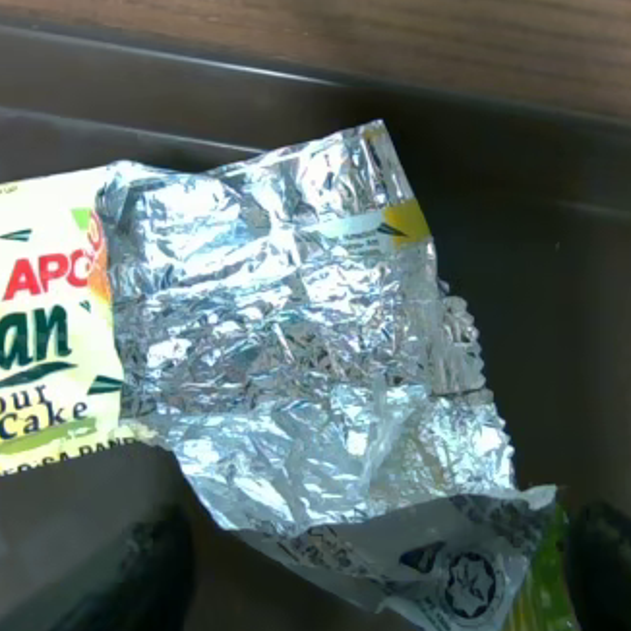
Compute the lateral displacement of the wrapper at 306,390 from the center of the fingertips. left 12 millimetres
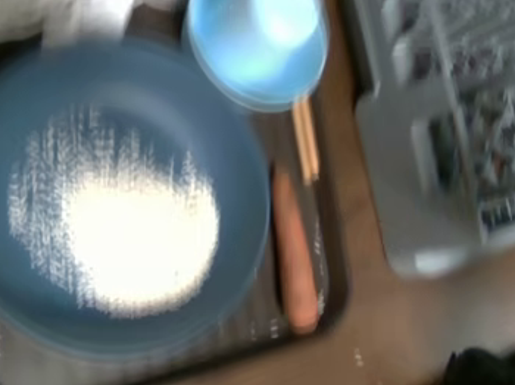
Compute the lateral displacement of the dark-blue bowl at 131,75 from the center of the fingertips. left 62 millimetres
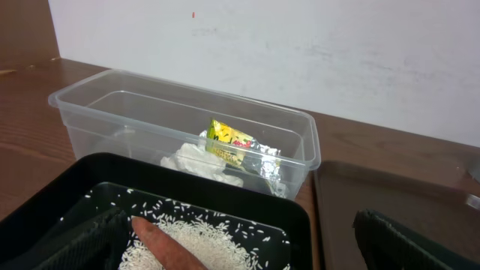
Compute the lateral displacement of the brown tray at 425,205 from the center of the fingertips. right 284 millimetres
